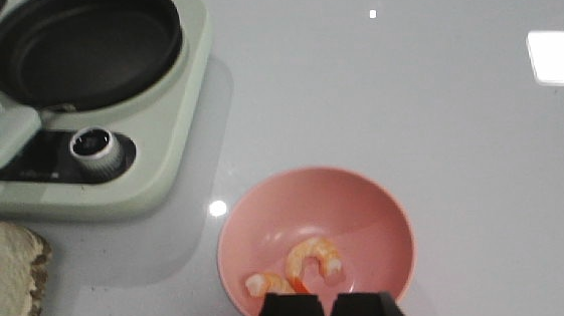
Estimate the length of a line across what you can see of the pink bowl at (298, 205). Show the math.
Actual span ≈ 13.4 cm
Edge pixels: (218, 248), (412, 237)
Apparent span = √((412 - 218)² + (248 - 237)²) = 194 px
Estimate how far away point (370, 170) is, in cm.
44.8
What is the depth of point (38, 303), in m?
0.354
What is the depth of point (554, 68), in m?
0.512
